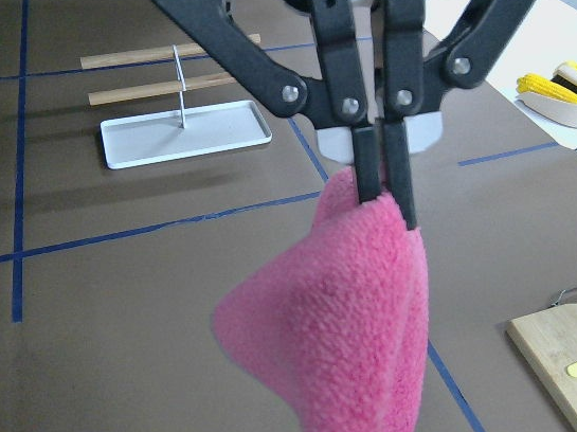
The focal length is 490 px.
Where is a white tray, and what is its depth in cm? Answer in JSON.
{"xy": [149, 138], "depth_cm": 72.8}
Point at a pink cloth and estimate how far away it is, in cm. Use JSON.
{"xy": [325, 325], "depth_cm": 14.9}
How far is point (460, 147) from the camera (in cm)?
76.6
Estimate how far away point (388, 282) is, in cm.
15.3
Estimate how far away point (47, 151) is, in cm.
68.9
